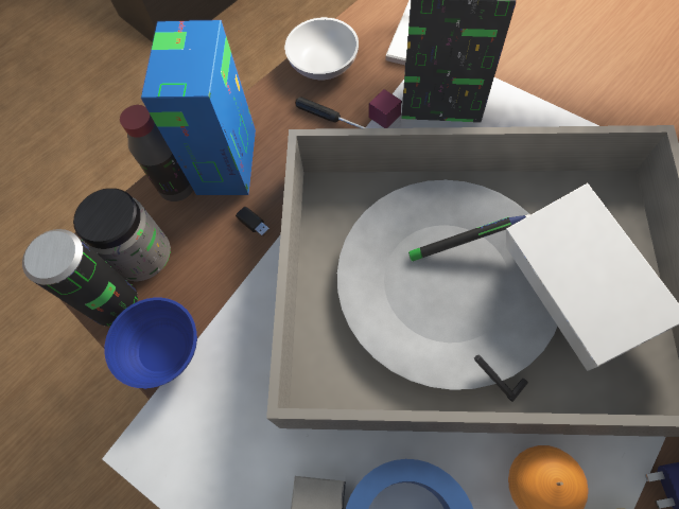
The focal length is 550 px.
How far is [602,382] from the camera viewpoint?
0.537m

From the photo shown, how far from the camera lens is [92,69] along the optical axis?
5.255 ft

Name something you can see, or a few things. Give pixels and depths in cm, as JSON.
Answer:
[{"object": "bottle", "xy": [154, 154], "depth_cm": 56.5}, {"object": "plug", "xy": [251, 221], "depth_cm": 62.1}, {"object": "box", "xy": [201, 106], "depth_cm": 50.1}, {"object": "hex key", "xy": [499, 382], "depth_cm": 52.2}]

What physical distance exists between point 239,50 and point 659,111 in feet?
4.043

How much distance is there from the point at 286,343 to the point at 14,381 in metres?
1.006

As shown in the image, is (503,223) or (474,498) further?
(503,223)

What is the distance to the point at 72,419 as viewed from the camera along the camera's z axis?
1195 mm

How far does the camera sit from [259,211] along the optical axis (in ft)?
2.091

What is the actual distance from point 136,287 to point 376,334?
270mm

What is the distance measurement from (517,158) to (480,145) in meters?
0.052

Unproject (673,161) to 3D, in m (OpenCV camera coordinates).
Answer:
(0.335, -0.093, 0.552)

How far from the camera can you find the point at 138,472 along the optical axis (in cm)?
52.8

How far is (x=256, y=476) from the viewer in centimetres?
52.1

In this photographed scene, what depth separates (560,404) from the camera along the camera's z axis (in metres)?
0.530

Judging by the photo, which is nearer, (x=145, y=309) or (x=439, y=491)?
(x=439, y=491)

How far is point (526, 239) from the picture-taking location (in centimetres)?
51.0

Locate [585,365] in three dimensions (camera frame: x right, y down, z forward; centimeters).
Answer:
(23.2, 10.5, 51.9)

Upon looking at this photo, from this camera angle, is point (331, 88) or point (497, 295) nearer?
point (497, 295)
